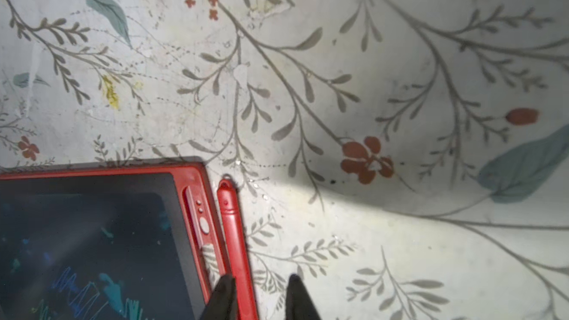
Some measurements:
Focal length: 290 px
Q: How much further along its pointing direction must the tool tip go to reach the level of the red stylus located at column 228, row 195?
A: 40 millimetres
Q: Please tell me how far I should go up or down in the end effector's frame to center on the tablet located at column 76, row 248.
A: 47 millimetres down
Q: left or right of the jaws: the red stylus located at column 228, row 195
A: Left
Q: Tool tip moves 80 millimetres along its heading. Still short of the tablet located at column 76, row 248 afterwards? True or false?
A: False
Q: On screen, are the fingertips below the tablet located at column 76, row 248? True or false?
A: True
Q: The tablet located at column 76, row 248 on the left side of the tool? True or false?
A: True
